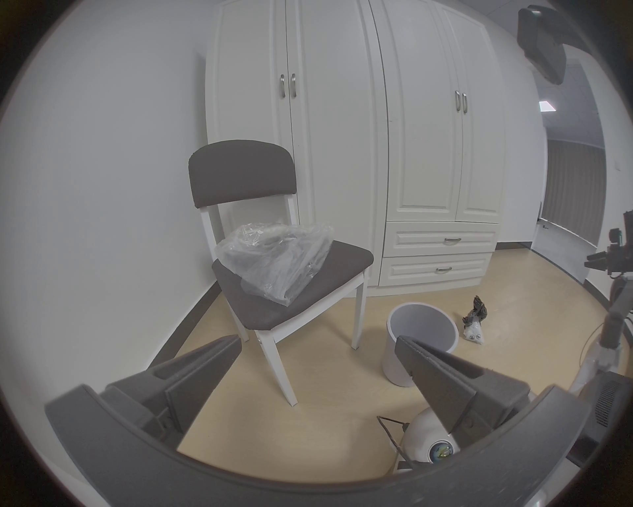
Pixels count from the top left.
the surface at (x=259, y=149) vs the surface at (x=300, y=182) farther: The surface at (x=300, y=182).
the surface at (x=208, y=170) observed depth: 43 centimetres.
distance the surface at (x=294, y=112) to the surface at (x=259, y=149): 24 centimetres.
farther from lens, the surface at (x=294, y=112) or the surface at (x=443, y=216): The surface at (x=443, y=216).
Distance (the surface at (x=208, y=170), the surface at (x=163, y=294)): 59 centimetres.
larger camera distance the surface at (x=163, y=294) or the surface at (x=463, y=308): The surface at (x=463, y=308).
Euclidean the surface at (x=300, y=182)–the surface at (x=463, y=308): 109 centimetres.
